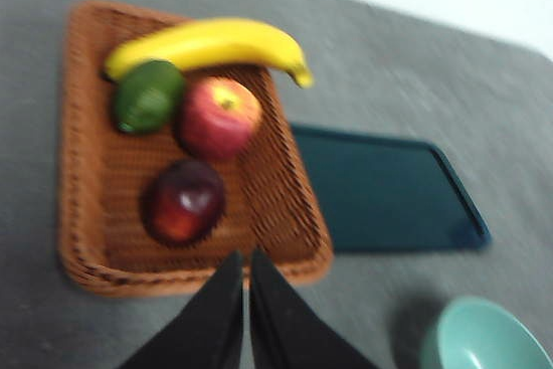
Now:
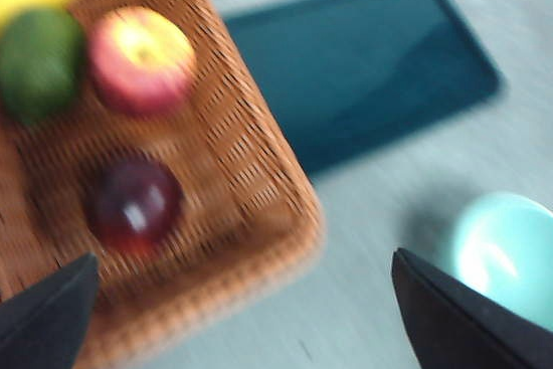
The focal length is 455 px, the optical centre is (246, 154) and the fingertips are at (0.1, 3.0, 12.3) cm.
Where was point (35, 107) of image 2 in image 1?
[138, 118]
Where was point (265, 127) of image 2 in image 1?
[302, 183]
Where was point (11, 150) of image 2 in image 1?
[104, 148]
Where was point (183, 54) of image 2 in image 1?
[255, 114]
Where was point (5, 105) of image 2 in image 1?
[115, 114]
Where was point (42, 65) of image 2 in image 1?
[154, 92]
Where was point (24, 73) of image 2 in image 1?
[140, 93]
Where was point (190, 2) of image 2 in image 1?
[264, 94]
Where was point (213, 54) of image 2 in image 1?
[271, 130]
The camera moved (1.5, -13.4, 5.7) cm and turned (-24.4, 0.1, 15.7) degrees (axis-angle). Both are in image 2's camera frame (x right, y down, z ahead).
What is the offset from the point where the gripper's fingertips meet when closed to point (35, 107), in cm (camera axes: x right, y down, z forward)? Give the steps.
Same point in image 1: (138, 118)
Lens distortion: small
With the camera's turn undone = (138, 118) rotated by (24.4, -0.1, -15.7) degrees = (89, -57)
Shift in y = -57 - 107 = -164 px
Pixels from centre = -57 - 154 = -211 px
Depth = (focal length * move down - pixels from centre * move ahead) / shift = (455 * (-13.4) - (-211) * 5.7) / (-164) = (-6097 - (-1202.7)) / (-164) = -4894.3 / (-164) = 29.8 cm
Right of the camera = (x - centre x) * depth / focal length = (35 - 246) * 29.8 / 455 = -13.8 cm
Down from the camera = (y - centre y) * depth / focal length = (107 - 154) * 29.8 / 455 = -3.1 cm
Offset = (right, down, depth) - fingertips = (-13.8, -3.1, 29.8) - (0.1, 3.0, 12.3) = (-13.9, -6.1, 17.5) cm
Would the fingertips close on that exact spot? no
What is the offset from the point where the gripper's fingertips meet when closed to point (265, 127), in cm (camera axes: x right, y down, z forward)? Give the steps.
Same point in image 1: (302, 183)
Lens distortion: small
With the camera's turn undone = (302, 183) rotated by (24.4, -0.1, -15.7) degrees = (283, -34)
Shift in y = -34 - 127 = -161 px
Pixels from centre = -34 - 154 = -188 px
Depth = (focal length * move down - pixels from centre * move ahead) / shift = (455 * (-13.4) - (-188) * 5.7) / (-161) = (-6097 - (-1071.6)) / (-161) = -5025.4 / (-161) = 31.2 cm
Right of the camera = (x - centre x) * depth / focal length = (265 - 246) * 31.2 / 455 = 1.3 cm
Down from the camera = (y - centre y) * depth / focal length = (127 - 154) * 31.2 / 455 = -1.9 cm
Offset = (right, down, depth) - fingertips = (1.3, -1.9, 31.2) - (0.1, 3.0, 12.3) = (1.2, -4.9, 18.9) cm
Would the fingertips close on that exact spot? no
